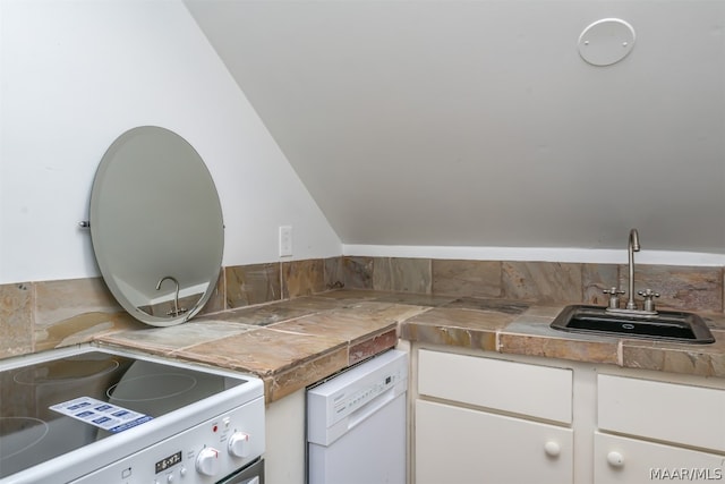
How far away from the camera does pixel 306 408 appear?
1.10 metres

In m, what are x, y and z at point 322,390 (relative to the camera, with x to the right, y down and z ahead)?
(-0.10, 0.35, 1.10)

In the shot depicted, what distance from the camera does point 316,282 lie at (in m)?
2.10

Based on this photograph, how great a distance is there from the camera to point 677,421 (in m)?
1.13

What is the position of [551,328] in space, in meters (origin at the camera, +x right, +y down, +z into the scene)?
(0.56, 0.25, 1.38)

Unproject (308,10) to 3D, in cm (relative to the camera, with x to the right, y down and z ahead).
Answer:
(-16, -67, 136)

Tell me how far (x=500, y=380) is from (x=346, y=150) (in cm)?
97

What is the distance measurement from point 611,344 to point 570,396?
183 millimetres

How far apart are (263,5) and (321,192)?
0.80 m

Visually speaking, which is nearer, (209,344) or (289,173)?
(209,344)

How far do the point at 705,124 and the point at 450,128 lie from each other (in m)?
0.70

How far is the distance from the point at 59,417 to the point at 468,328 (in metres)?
1.02

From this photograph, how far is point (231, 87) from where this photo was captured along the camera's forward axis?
64.8 inches

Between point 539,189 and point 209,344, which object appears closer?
point 209,344

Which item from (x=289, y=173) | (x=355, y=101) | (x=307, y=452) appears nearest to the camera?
(x=307, y=452)

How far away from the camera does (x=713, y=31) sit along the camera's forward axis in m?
1.10

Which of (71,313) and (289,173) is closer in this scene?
(71,313)

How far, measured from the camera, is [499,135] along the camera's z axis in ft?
4.94

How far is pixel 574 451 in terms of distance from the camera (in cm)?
126

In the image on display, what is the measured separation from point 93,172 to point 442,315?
3.69ft

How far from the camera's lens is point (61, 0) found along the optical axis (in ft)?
3.81

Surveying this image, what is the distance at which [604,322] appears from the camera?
1.59 meters

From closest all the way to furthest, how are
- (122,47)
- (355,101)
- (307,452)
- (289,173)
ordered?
(307,452)
(122,47)
(355,101)
(289,173)
